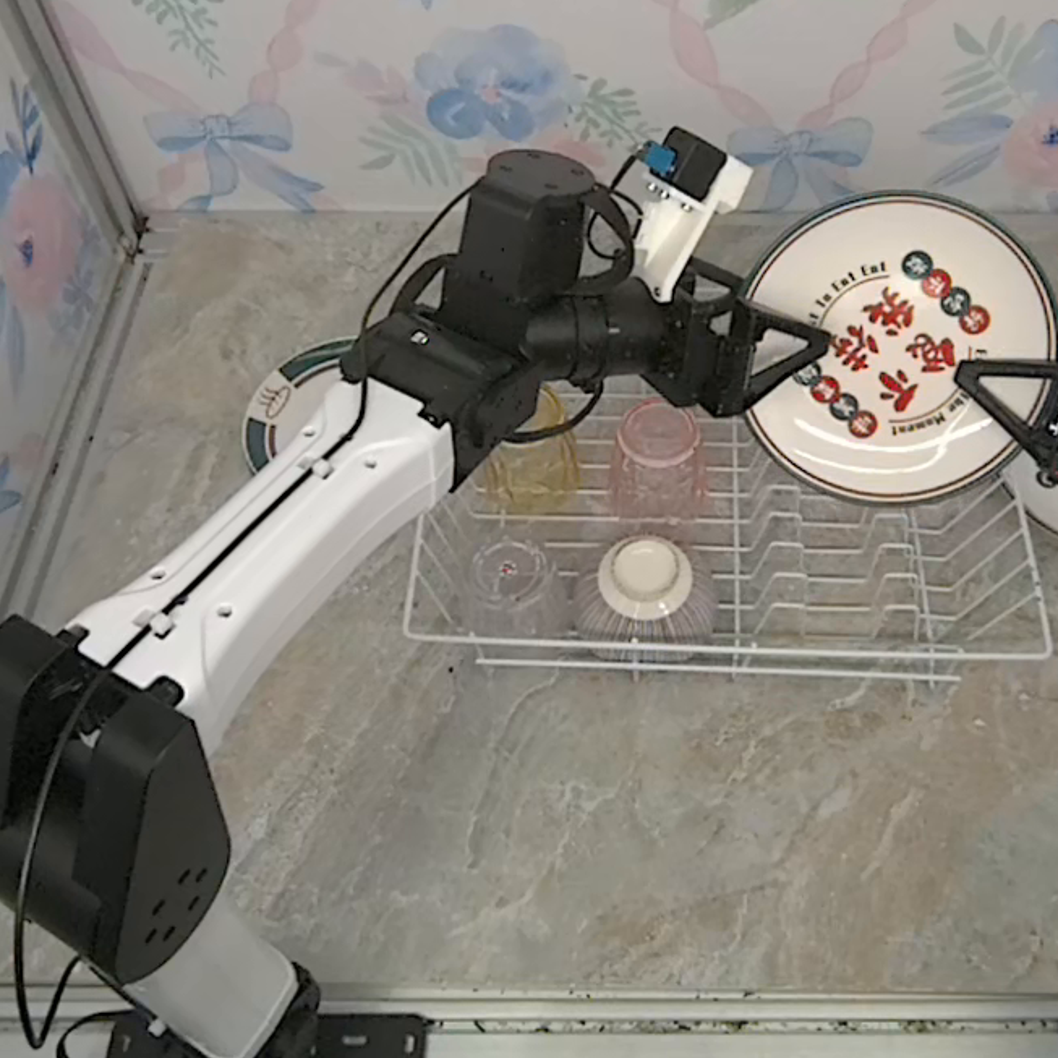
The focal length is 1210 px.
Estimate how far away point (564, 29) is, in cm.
109.5
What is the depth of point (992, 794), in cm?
87.6
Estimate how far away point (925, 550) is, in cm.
98.2
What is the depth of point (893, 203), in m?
0.713
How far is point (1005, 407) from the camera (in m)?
0.739
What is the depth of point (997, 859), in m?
0.845
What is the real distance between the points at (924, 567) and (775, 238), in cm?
37.2
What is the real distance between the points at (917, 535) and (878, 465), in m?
0.247
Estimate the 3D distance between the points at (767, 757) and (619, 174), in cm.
46.7
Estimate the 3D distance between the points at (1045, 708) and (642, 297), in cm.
48.8
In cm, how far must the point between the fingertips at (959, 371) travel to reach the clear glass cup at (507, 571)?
34.4
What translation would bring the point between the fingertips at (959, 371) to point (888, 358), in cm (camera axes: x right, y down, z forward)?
-4.5, -0.8, -0.3
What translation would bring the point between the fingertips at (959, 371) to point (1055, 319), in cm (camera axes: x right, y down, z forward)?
4.7, -3.1, -3.7
